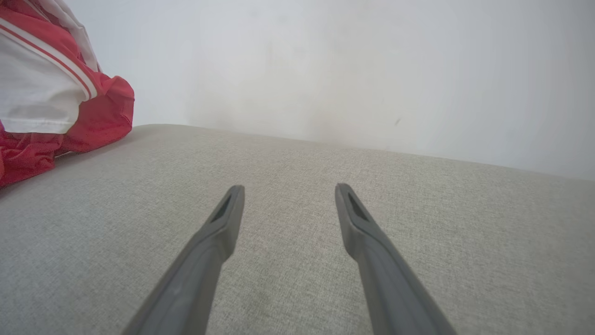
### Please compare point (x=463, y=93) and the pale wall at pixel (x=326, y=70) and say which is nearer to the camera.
Point (x=463, y=93)

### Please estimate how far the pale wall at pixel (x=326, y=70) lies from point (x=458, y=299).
Approx. 43.1 centimeters

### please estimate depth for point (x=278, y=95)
Approx. 51.2 centimeters

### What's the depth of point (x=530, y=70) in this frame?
Approx. 30.9 centimeters

